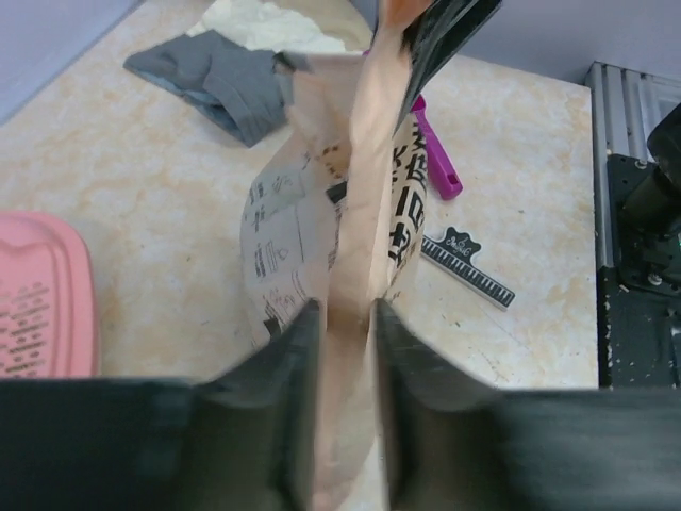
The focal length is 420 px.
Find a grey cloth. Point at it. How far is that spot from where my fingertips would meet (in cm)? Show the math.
Where the fingertips would meet: pixel (348, 309), depth: about 14.9 cm
Grey cloth: pixel (228, 80), depth: about 47.3 cm
Ahead = object depth - fingertip depth = 47.3 - 14.9 = 32.4 cm
Right of the fingertips: about -13.6 cm
Down from the fingertips: about -22.0 cm
Distance = sqrt(ahead^2 + right^2 + down^2) = sqrt(32.4^2 + (-13.6)^2 + (-22.0)^2) = 41.5 cm
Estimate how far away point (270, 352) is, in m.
0.10
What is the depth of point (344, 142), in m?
0.18
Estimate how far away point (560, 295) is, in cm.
42.3
